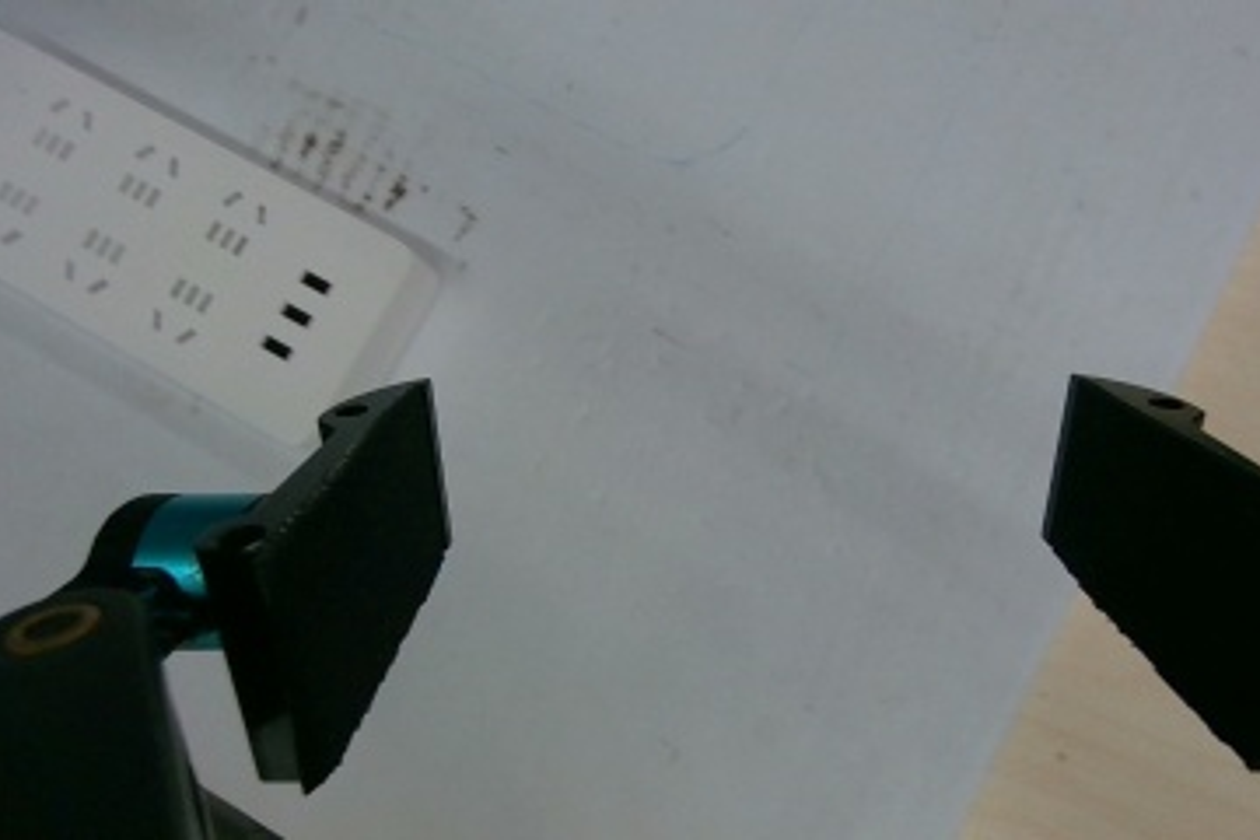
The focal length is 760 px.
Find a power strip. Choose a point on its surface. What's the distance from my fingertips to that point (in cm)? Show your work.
Where the fingertips would meet: at (731, 463), depth ≈ 11.2 cm
Power strip: at (225, 274), depth ≈ 28.4 cm
Ahead = object depth - fingertip depth = 28.4 - 11.2 = 17.2 cm
Right of the fingertips ≈ -17.6 cm
Down from the fingertips ≈ -6.1 cm
Total distance = sqrt(ahead^2 + right^2 + down^2) = sqrt(17.2^2 + (-17.6)^2 + (-6.1)^2) = 25.4 cm
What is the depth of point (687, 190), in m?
0.309
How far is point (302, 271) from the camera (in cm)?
28.3
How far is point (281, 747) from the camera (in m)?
0.069
